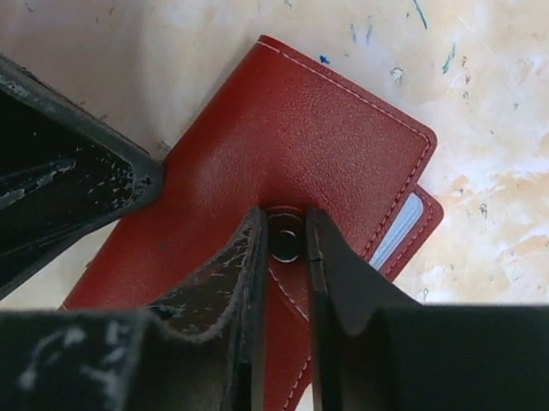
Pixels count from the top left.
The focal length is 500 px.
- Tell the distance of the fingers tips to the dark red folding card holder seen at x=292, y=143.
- 2.2cm
